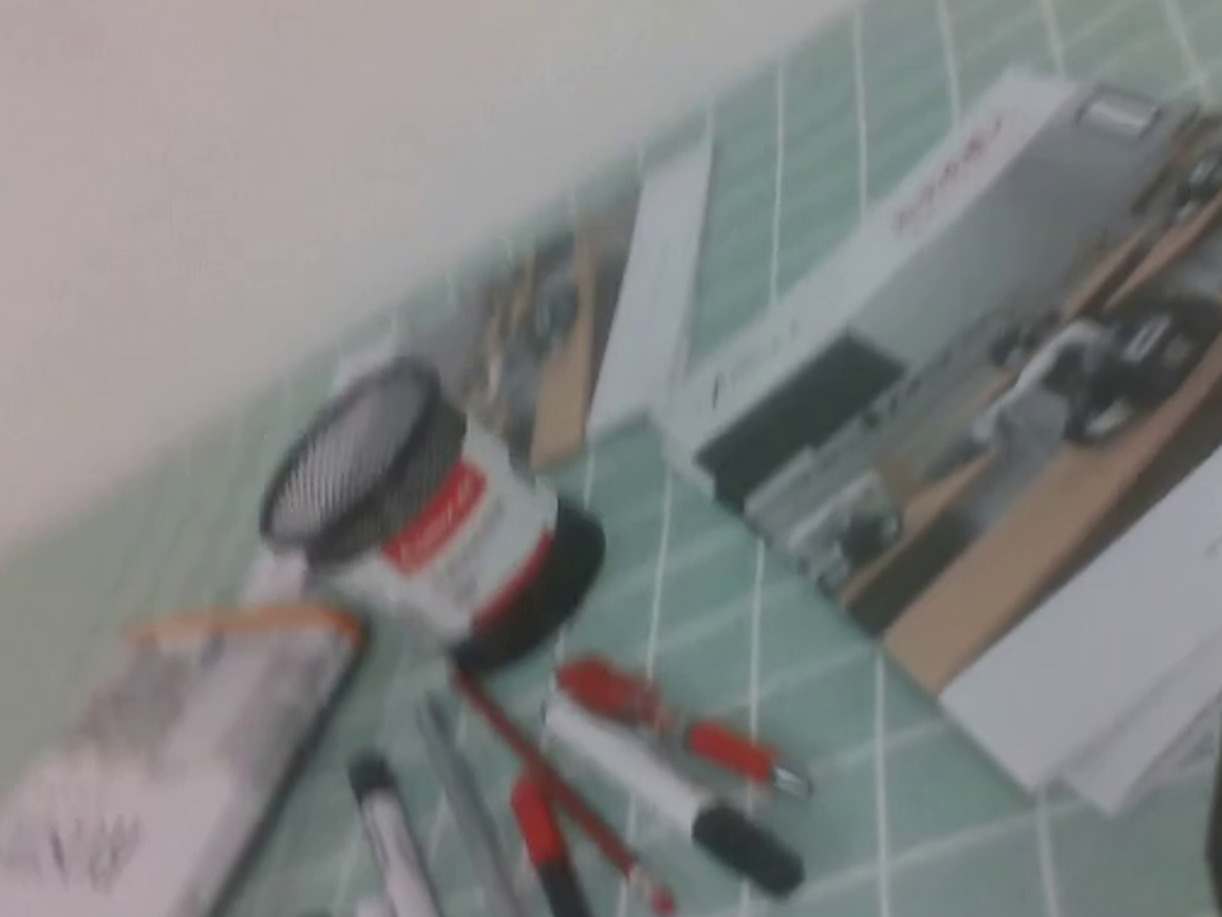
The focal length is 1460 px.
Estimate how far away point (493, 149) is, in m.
0.844
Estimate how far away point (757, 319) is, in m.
0.621
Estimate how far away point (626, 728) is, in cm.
50.5
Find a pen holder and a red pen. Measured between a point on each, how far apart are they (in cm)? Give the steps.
Pen holder: at (406, 503), depth ≈ 52.8 cm
Red pen: at (609, 692), depth ≈ 50.8 cm
Difference in the image plane ≈ 10.0 cm
Depth difference = 52.8 - 50.8 = 2.0 cm
Straight-line distance = sqrt(difference in the image plane^2 + depth difference^2) = sqrt(10.0^2 + 2.0^2) = 10.2 cm
